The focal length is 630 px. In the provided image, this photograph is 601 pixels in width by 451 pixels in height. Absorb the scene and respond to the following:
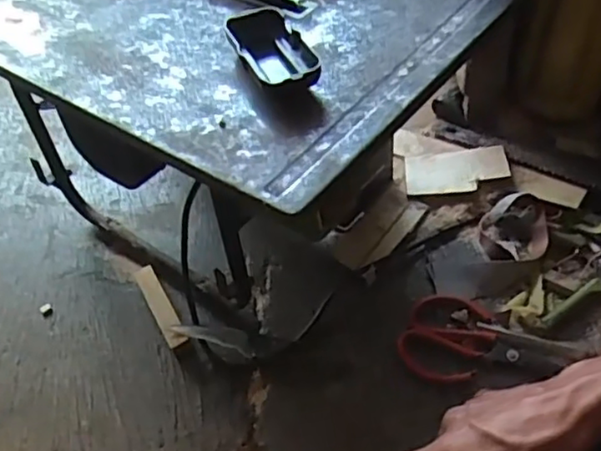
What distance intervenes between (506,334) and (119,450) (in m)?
0.39

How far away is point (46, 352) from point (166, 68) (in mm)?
325

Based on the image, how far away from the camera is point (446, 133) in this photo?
0.82 meters

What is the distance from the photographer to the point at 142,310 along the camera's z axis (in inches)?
26.89

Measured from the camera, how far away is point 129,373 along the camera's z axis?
24.83 inches

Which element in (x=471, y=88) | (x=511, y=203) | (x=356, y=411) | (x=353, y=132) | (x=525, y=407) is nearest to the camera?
(x=525, y=407)

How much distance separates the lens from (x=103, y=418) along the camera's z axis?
1.972ft

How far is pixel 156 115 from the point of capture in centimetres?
51.3

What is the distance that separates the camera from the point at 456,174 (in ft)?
2.48

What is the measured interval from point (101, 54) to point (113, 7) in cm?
8.3

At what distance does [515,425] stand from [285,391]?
280 mm

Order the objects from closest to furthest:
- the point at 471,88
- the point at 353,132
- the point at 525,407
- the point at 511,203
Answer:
the point at 525,407, the point at 353,132, the point at 511,203, the point at 471,88

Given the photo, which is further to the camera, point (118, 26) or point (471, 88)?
point (471, 88)

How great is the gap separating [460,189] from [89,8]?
442mm

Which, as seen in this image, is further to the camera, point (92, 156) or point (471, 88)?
point (471, 88)

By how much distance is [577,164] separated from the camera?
2.431ft

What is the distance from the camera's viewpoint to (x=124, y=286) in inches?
27.80

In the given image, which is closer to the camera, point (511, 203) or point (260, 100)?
point (260, 100)

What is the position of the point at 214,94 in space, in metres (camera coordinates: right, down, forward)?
(-0.071, -0.106, 0.527)

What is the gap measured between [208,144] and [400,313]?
0.29 meters

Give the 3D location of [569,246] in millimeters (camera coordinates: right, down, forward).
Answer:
(293, 24, 686)

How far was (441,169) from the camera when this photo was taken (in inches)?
30.22

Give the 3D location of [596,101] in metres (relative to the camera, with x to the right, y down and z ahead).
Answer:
(0.368, -0.153, 0.794)
